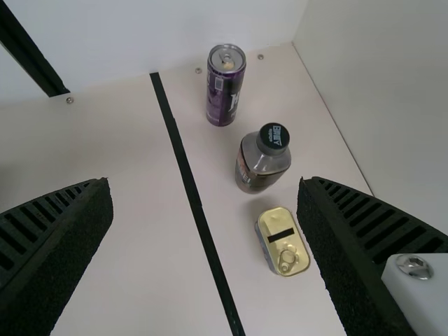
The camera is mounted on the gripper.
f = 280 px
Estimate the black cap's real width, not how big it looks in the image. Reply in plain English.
About 3.8 centimeters.
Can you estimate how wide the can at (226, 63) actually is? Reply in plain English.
About 5.0 centimeters.
